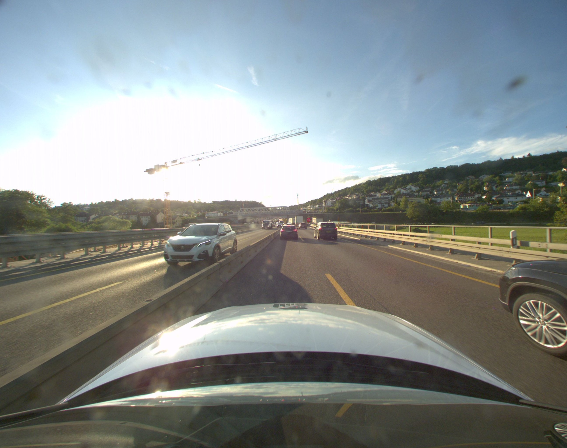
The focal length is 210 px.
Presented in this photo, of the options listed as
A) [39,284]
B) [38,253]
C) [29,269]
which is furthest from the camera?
[38,253]

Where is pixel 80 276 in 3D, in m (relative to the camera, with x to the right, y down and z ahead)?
(-6.22, 1.60, 6.38)

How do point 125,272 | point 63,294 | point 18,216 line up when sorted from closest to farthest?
point 63,294
point 125,272
point 18,216

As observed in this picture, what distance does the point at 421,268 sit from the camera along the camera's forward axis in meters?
6.89

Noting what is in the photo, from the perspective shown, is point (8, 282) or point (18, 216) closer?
point (8, 282)

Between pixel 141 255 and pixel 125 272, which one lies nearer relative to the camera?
pixel 125 272

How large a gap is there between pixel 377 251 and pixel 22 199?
95.5 m

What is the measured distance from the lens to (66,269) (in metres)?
7.51

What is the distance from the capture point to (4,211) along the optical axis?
57349mm

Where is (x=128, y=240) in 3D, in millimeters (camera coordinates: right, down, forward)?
(-9821, 1061, 13113)

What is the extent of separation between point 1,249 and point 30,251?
0.85m

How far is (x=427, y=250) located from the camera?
10.5 metres

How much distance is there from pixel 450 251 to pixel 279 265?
7.69 metres

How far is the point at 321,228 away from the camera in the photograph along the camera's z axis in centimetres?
1879

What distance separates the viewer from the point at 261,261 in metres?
8.49

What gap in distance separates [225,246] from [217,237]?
655mm

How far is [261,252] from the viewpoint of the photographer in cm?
1109

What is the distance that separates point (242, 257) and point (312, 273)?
2.66 metres

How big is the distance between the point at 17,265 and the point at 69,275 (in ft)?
12.5

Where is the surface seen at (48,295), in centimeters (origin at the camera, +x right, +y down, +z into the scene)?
(-529, 158, 469)

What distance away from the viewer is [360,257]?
9.10 m

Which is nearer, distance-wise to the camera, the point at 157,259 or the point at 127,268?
the point at 127,268

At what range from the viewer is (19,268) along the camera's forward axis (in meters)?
7.55
